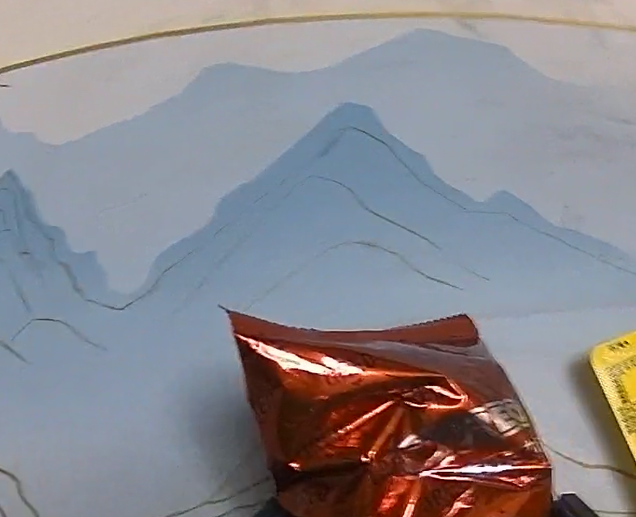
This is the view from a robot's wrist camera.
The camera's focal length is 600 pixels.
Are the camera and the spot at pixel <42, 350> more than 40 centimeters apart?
No
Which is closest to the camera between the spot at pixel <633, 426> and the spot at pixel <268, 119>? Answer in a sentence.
It's the spot at pixel <633, 426>.
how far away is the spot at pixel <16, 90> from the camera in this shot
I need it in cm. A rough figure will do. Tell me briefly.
Around 24 centimeters.
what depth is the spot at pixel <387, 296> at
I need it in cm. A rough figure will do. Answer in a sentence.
That's 19 centimeters.
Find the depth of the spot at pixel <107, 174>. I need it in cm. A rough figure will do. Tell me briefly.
Depth: 21 centimeters.
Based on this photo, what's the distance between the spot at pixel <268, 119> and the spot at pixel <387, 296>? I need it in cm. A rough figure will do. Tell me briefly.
~8 centimeters
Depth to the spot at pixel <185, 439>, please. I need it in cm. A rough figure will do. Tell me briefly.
Estimated at 17 centimeters.
